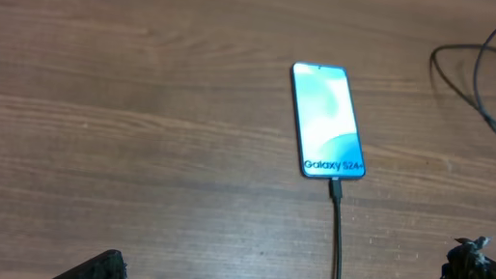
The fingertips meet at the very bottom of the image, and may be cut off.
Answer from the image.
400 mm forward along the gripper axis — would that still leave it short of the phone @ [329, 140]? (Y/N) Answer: N
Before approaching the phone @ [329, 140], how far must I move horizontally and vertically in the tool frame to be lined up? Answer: It's 60 mm to the right and 71 mm down.
